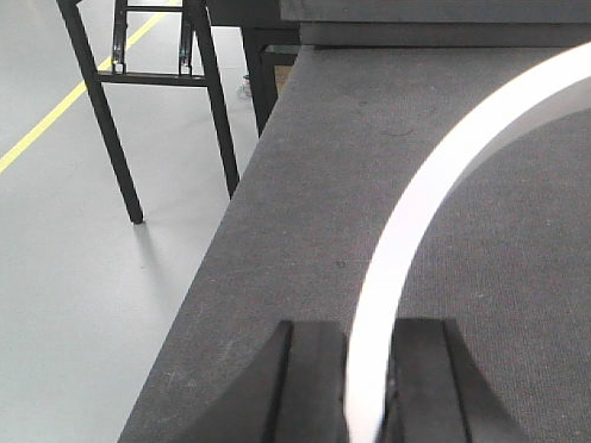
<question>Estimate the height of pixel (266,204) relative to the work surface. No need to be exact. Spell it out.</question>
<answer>zero centimetres</answer>
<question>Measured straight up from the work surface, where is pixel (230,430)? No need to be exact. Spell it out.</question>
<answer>twenty-nine centimetres</answer>
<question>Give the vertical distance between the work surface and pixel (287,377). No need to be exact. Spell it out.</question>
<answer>twenty-eight centimetres</answer>
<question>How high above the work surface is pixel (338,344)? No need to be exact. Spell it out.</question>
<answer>twenty-eight centimetres</answer>
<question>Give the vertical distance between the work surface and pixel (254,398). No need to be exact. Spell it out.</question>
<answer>twenty-nine centimetres</answer>
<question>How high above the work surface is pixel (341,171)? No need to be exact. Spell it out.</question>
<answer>zero centimetres</answer>
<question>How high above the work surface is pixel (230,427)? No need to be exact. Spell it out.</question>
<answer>twenty-nine centimetres</answer>
